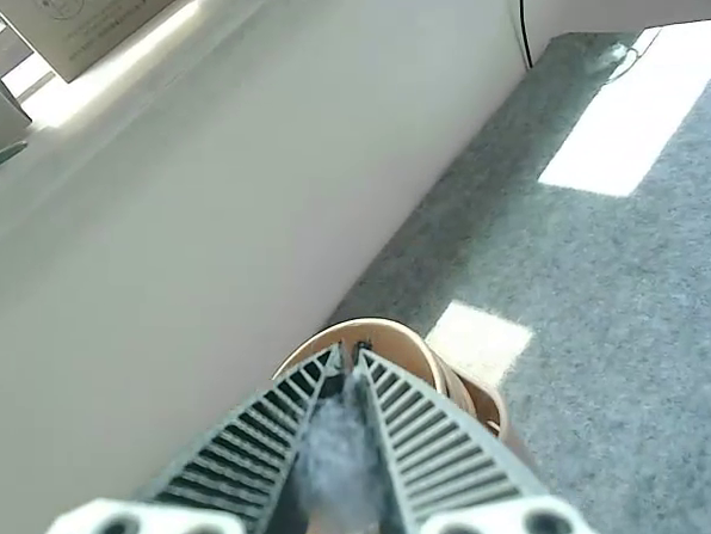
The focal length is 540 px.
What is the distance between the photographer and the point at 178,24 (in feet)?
1.15

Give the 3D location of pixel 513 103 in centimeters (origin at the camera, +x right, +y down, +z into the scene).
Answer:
(17.0, -17.6, 58.2)

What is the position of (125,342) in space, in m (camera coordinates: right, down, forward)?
(-0.165, 0.054, 0.388)

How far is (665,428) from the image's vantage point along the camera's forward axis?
28.9 centimetres

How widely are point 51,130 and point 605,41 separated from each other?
531 mm

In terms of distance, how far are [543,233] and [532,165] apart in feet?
0.30

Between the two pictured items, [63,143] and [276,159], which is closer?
[63,143]

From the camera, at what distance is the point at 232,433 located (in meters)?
0.10

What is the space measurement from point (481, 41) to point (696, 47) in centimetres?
19.6

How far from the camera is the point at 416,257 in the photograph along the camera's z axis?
0.49 m

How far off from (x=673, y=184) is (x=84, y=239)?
0.42 metres

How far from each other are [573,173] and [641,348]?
0.610ft

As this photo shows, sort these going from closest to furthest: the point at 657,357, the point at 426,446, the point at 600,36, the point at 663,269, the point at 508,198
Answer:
the point at 426,446 < the point at 657,357 < the point at 663,269 < the point at 508,198 < the point at 600,36

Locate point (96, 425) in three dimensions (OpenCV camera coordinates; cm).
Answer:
(-18.5, 11.3, 38.6)

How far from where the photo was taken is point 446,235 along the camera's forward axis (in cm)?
49.1

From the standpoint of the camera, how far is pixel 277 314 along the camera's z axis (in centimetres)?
46.6

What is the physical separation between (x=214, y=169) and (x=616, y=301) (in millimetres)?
298

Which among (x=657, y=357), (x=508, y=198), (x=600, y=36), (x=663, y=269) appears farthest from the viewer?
(x=600, y=36)

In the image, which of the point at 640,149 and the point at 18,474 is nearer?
the point at 18,474

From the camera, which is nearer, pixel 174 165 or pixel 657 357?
pixel 657 357

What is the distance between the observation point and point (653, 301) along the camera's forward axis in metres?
0.34

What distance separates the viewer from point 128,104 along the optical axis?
338 millimetres

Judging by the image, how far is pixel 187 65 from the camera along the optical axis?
0.36 metres
